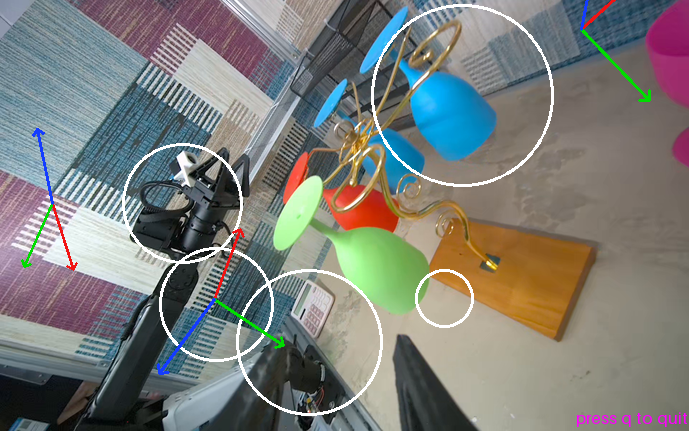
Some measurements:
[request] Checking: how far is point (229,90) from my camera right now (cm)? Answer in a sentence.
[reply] In this image, the depth of point (229,90) is roughly 77.1 cm.
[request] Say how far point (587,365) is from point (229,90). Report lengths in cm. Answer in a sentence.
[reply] The segment joining point (587,365) and point (229,90) has a length of 96.2 cm.
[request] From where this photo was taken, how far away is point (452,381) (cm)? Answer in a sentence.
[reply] Along the camera's viewing axis, point (452,381) is 37.5 cm out.
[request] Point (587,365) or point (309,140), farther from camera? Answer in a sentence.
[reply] Of the two, point (587,365) and point (309,140), the farther is point (309,140).
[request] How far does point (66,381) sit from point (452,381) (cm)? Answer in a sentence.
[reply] The distance separating point (452,381) and point (66,381) is roughly 99.0 cm.
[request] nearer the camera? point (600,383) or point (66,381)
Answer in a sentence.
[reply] Between point (600,383) and point (66,381), the one closer to the camera is point (600,383).
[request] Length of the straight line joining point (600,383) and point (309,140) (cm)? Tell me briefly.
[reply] Straight-line distance, point (600,383) to point (309,140): 87.0 cm.
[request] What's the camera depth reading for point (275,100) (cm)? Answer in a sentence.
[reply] The camera sees point (275,100) at a depth of 84.2 cm.
